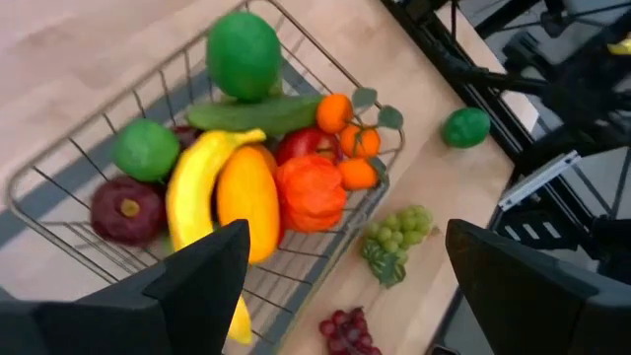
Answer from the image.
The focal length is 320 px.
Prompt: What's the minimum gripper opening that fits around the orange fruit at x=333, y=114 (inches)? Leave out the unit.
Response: 1.5

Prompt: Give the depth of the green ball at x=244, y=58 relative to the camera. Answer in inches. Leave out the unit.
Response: 10.4

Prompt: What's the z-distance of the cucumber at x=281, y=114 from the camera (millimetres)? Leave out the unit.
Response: 328

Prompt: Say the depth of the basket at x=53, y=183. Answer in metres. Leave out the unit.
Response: 0.309

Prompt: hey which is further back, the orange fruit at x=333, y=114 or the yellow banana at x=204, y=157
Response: orange fruit

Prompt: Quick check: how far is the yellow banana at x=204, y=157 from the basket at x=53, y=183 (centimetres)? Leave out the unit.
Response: 16.8

